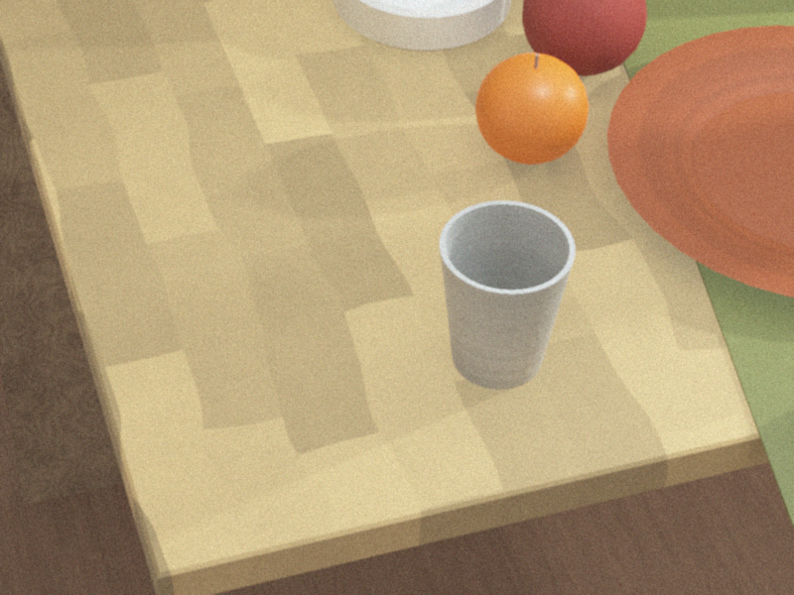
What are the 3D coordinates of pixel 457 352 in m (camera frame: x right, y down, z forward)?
(0.034, 0.031, 1.129)

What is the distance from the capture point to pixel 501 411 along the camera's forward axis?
1.122 m

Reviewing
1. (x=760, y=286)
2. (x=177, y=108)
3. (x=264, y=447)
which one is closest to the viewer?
(x=264, y=447)

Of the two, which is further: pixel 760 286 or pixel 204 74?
pixel 204 74

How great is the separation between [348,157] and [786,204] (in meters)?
0.276

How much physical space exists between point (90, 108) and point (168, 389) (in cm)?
25.5

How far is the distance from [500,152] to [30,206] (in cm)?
80.2

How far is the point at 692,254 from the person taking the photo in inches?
46.92

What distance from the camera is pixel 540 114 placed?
122.6 cm

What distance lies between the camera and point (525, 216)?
1118 mm

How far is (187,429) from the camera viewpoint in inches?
43.52

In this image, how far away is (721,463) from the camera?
1122 mm

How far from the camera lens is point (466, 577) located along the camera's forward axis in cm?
217.8

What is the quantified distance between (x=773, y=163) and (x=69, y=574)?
3.737 ft

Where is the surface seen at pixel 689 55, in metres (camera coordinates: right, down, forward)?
(0.194, -0.161, 1.331)

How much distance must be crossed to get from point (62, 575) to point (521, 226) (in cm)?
117.7

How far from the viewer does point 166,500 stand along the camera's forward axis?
3.509 feet

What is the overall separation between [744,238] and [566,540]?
3.439ft

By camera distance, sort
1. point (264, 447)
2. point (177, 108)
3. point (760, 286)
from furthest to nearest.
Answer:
point (177, 108) → point (760, 286) → point (264, 447)

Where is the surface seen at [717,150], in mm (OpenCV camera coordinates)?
(204, -94, 1279)

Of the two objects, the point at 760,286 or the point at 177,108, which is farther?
the point at 177,108

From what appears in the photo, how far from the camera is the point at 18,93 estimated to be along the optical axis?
1.308 meters
